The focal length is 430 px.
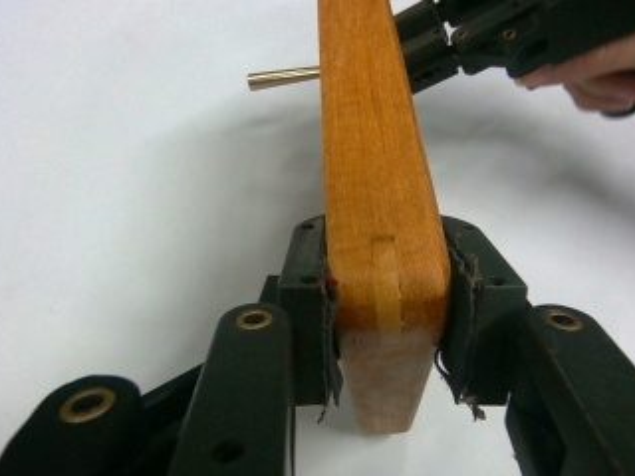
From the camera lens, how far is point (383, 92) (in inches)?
4.23

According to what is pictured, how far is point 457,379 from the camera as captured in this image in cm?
8.0

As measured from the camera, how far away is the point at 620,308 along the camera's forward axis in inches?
8.70

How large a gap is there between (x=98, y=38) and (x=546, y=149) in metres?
0.307

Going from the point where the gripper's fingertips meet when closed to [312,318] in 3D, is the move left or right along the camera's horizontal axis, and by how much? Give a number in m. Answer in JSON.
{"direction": "left", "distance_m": 0.017}

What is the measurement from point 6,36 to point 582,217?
0.368 metres

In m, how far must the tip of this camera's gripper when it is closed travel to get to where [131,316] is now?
0.121

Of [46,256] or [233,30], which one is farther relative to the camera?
[233,30]

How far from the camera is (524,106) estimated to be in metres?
0.316

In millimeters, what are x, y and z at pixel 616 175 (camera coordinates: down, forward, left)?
(-43, 285, -207)

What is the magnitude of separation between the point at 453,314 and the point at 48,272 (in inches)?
7.03

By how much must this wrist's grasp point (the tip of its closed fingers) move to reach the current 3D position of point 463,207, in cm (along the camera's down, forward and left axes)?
(-2.6, 13.4, -6.9)

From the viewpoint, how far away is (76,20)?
0.949 ft

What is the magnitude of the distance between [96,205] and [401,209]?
17.7cm

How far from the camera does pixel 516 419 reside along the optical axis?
0.073 meters

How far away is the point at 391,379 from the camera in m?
0.098

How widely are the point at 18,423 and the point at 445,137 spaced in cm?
26.2

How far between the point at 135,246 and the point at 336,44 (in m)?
0.132

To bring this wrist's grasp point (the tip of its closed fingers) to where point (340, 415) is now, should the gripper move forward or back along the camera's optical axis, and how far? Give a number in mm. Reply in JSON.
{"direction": "forward", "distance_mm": 60}

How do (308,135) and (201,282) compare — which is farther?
(308,135)

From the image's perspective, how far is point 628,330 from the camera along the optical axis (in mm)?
213

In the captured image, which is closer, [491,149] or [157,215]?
[157,215]

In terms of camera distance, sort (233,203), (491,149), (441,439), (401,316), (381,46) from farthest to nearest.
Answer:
(491,149) → (233,203) → (441,439) → (381,46) → (401,316)

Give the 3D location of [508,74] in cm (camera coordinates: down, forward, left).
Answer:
(-7.0, 17.9, -8.2)

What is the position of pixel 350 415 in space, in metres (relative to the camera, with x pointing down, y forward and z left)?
(0.072, 0.173, -0.013)

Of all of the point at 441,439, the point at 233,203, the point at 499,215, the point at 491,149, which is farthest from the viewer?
the point at 491,149

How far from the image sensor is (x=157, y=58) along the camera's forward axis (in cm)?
28.0
